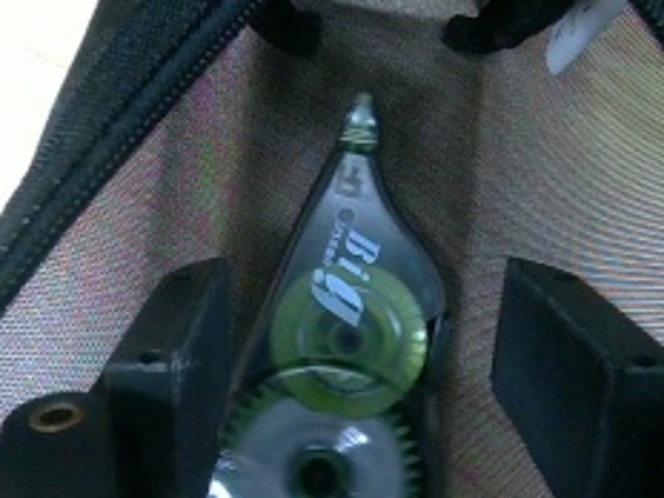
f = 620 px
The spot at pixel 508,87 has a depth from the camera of 14.7 cm.
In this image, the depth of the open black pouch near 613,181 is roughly 14.6 cm.
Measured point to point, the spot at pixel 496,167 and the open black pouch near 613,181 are 2.7 cm apart.
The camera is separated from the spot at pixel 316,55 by 14.4 cm.
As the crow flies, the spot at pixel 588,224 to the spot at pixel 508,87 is 3.6 cm.
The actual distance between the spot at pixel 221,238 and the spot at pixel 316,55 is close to 4.7 cm.
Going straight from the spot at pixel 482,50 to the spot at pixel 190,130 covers 6.9 cm.
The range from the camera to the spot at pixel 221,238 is 13.7 cm.
